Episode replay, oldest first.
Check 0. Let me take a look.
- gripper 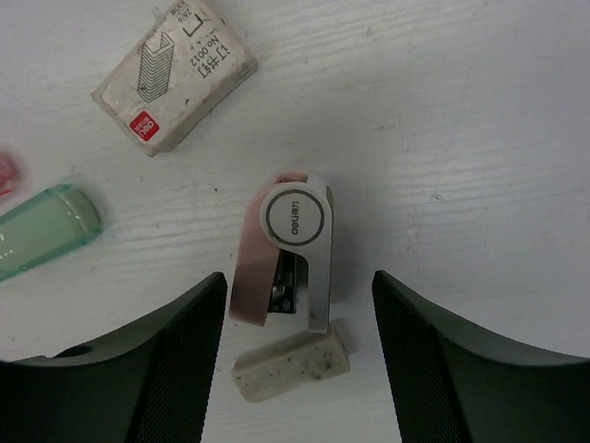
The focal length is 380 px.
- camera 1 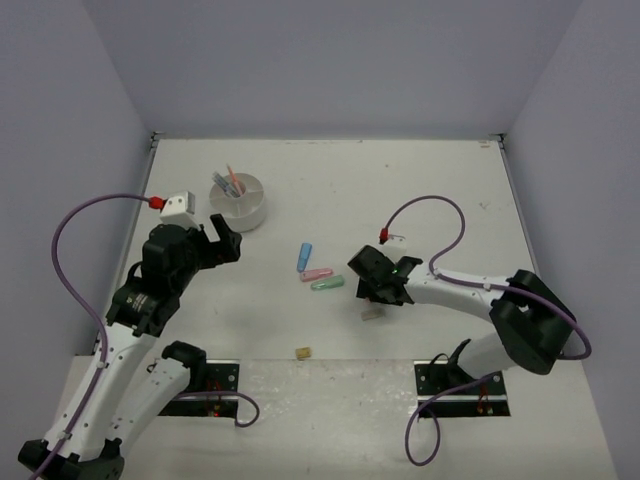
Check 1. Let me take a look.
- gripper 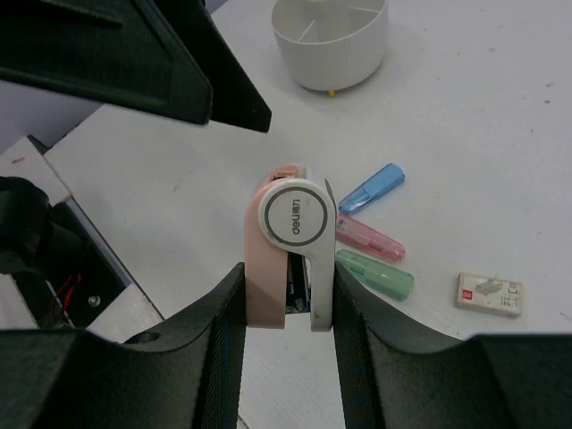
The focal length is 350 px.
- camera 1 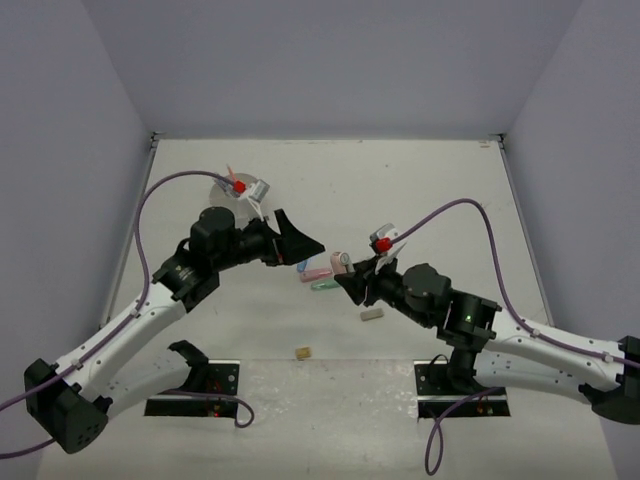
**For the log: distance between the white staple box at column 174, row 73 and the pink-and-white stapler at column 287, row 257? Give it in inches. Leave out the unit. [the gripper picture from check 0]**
3.0

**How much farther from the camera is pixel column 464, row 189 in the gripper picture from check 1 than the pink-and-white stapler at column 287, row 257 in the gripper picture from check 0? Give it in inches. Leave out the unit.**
9.6

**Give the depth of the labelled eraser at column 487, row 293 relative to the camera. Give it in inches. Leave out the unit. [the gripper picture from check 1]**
12.6

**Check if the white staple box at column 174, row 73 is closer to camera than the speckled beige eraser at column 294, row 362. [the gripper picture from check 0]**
yes

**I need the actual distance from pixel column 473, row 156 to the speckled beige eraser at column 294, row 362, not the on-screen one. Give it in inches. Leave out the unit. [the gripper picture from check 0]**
4.7

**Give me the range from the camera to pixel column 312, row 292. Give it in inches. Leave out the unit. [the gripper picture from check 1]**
5.0

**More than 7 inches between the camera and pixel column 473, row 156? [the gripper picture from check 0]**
no

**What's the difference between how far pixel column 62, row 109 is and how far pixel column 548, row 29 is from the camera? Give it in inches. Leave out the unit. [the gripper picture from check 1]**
6.3

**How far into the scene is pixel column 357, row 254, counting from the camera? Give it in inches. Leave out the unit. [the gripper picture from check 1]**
14.7

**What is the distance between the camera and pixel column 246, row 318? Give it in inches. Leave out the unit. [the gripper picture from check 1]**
4.9

